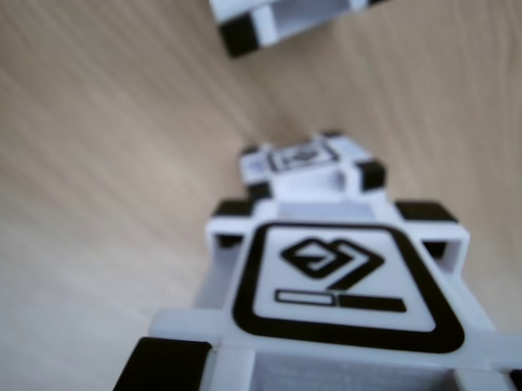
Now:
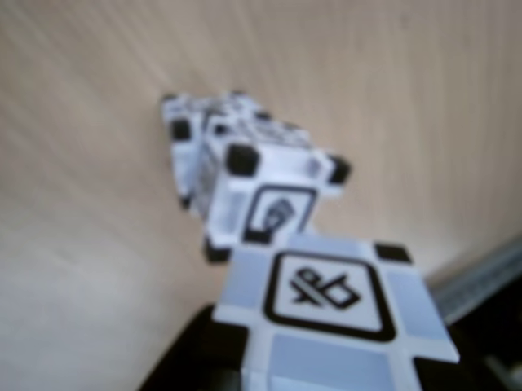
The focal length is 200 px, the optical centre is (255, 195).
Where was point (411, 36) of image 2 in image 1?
out of view
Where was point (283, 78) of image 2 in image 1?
[188, 46]
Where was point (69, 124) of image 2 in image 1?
out of view
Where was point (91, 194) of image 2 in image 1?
out of view
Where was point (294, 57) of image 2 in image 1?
[194, 13]
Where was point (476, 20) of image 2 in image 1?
out of view
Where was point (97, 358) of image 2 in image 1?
out of view
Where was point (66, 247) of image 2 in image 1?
out of view
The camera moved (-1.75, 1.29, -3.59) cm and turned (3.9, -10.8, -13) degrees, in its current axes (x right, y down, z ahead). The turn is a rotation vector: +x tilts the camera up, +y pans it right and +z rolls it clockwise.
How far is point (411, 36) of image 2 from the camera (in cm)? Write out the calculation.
Same point in image 1: out of view, so can't triangulate
Estimated depth: about 12.9 cm
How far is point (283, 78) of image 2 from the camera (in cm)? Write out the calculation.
Same point in image 1: (188, 46)
Lens distortion: small
With the camera's turn undone = (188, 46) rotated by (-3.9, 10.8, 13) degrees = (260, 64)
Parallax in x = 260 - 283 = -23 px
Pixels from centre = 260 - 255 = 5 px
Depth = (focal length * move right - pixels from centre * move ahead) / parallax = (200 * (-1.75) - 5 * (-3.59)) / (-23) = (-350 - (-17.95)) / (-23) = -332.05 / (-23) = 14.4 cm
